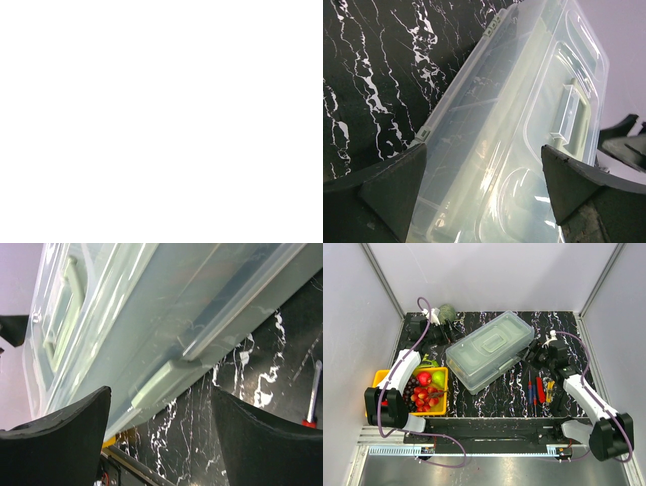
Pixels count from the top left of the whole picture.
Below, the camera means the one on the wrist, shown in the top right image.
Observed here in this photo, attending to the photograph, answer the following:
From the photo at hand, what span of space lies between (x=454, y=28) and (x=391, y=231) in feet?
1.356

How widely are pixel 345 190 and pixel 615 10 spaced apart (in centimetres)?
88.7

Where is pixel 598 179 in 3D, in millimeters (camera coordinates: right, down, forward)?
(47, 23, 80)

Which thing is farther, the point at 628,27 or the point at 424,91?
the point at 628,27

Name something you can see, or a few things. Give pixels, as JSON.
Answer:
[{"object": "lid", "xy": [524, 126]}]

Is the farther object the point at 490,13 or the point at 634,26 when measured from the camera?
the point at 634,26

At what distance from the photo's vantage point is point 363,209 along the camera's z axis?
0.240 feet

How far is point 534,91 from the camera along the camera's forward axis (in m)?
0.211

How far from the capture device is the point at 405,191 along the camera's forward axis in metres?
0.111

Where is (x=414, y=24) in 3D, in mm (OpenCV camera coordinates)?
(-132, -184, 363)

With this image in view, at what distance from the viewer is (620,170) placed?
79.8 cm

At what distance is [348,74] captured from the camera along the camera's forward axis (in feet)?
0.945

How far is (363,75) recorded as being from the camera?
30.1 centimetres

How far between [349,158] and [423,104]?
0.465 ft

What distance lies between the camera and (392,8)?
341 millimetres

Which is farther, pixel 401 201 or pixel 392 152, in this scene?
pixel 392 152

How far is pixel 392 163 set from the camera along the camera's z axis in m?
0.101
